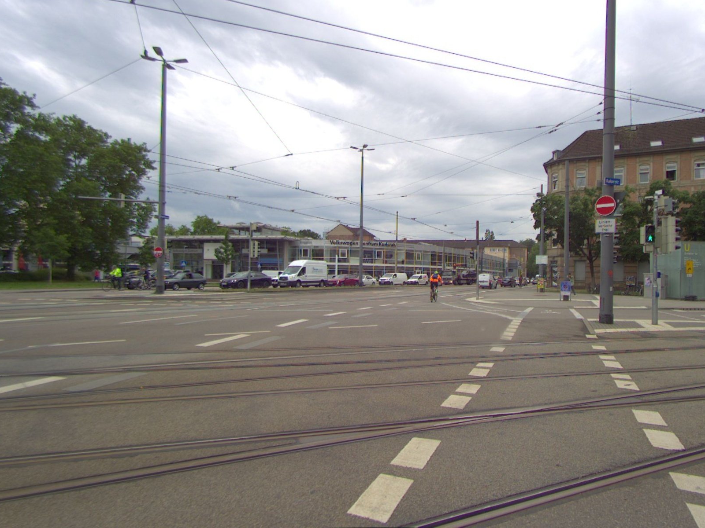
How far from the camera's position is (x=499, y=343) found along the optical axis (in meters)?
8.83

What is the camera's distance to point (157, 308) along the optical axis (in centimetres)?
1584

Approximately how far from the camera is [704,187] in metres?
44.8

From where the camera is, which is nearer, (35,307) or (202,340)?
(202,340)

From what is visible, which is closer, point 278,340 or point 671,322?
point 278,340

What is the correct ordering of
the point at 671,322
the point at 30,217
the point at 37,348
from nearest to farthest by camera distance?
the point at 37,348 < the point at 671,322 < the point at 30,217

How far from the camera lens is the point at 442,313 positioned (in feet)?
46.3

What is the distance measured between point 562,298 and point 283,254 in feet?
187

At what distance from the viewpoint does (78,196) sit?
4852 cm

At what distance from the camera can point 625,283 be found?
1899 inches

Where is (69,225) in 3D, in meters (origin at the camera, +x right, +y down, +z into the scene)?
(-29.98, -3.96, 48.41)

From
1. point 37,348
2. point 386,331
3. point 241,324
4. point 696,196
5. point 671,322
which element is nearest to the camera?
point 37,348

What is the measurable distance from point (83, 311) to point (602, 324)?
1608cm

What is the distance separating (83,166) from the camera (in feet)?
189

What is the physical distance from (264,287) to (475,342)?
81.9 feet

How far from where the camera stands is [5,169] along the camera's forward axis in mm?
43215

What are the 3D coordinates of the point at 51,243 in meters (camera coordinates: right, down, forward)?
(-25.18, -1.60, 38.33)

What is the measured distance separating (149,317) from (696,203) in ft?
151

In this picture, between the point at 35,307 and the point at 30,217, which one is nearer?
the point at 35,307

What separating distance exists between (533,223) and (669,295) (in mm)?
17028

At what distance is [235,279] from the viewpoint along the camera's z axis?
113 ft

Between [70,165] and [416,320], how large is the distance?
181ft

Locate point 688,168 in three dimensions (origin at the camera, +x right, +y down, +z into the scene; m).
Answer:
(37.19, -10.15, 45.61)
